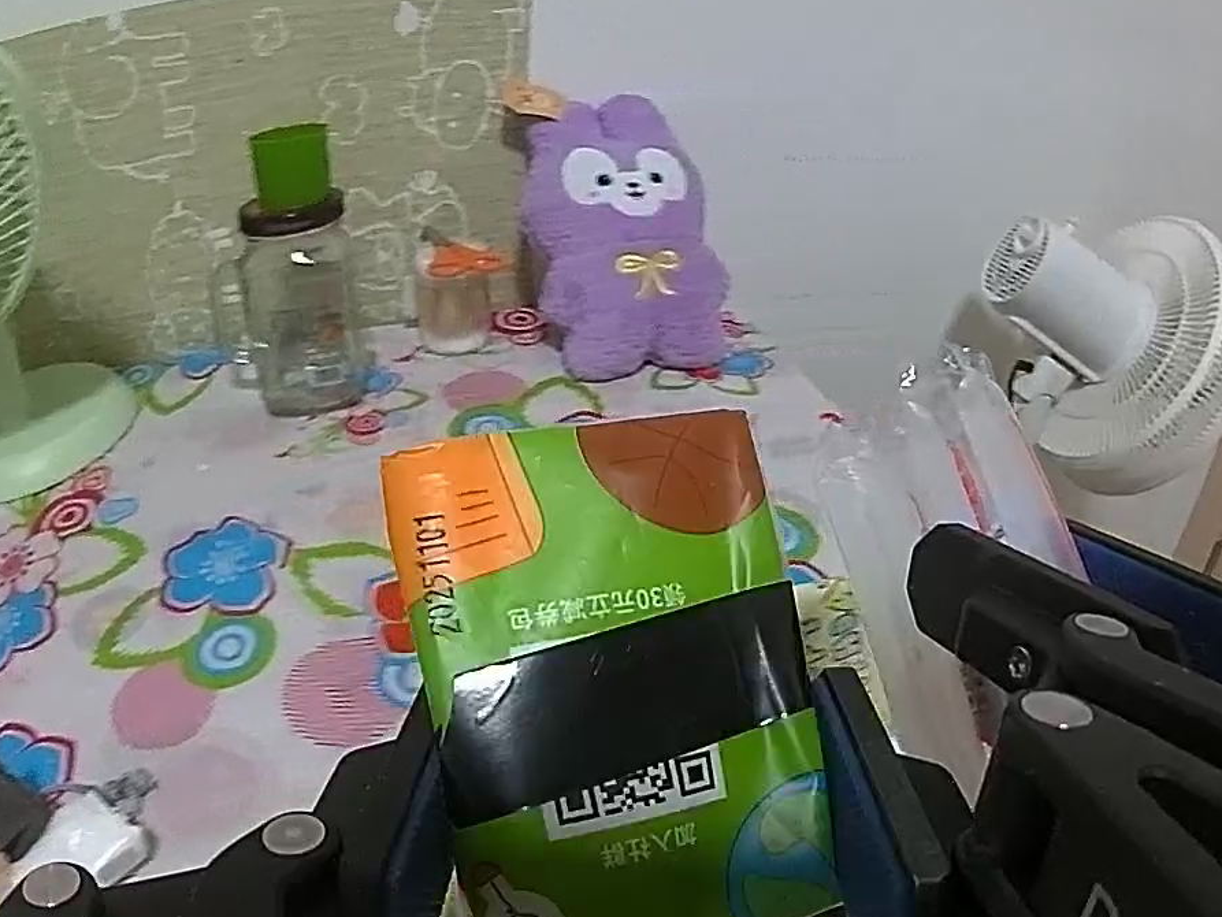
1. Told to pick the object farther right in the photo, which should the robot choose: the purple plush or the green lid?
the purple plush
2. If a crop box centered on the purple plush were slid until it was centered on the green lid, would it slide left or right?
left
